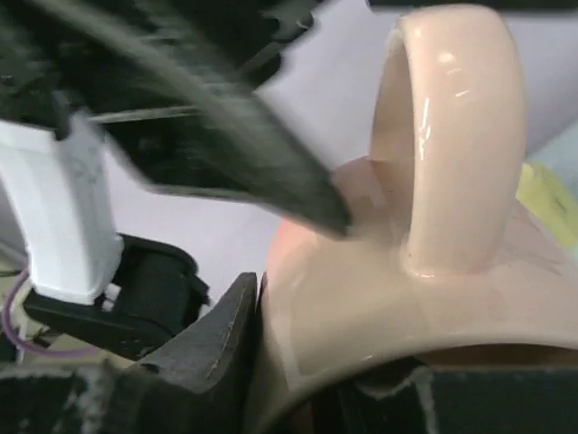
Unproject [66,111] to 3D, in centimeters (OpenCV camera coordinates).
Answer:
(-12.2, -5.8, 25.1)

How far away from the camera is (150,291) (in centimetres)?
39.4

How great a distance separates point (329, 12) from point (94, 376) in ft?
2.126

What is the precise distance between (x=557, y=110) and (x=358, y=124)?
327mm

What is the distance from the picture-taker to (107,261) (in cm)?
37.0

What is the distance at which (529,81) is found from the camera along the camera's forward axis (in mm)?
709

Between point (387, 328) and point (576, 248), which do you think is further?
point (576, 248)

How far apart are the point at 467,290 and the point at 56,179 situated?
0.267 meters

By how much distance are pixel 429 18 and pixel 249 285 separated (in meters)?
0.080

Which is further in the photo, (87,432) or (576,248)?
(576,248)

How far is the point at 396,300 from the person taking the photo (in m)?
0.080

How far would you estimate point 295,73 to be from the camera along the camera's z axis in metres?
0.655

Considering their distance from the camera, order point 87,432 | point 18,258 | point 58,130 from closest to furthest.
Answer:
point 87,432 < point 58,130 < point 18,258

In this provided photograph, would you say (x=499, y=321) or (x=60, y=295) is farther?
(x=60, y=295)

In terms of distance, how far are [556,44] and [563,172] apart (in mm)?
195

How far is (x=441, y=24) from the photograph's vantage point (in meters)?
0.075

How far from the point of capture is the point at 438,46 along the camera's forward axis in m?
0.073

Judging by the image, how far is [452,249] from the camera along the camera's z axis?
79 millimetres

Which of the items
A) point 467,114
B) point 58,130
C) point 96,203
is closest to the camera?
point 467,114

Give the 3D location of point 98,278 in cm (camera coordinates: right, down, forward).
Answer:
(-15.2, 4.9, 36.3)

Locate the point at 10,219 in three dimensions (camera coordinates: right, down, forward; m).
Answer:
(-0.434, 0.005, 0.708)

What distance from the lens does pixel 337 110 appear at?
69.4 centimetres

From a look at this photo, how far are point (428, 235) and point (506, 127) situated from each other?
0.069 ft
